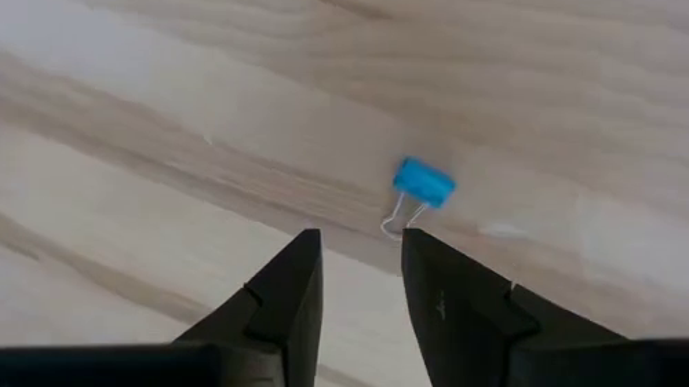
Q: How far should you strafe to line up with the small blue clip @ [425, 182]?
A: Best guess: 0.7 in right.
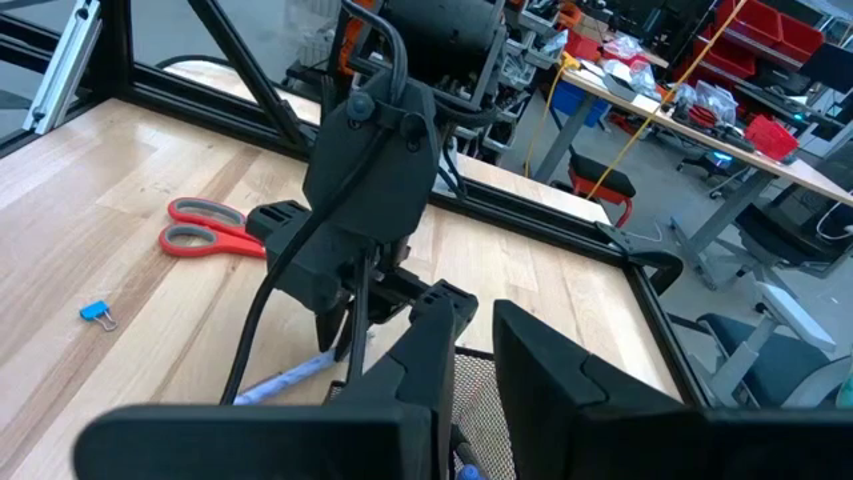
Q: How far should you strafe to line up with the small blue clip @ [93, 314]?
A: Best guess: 9.9 in left.
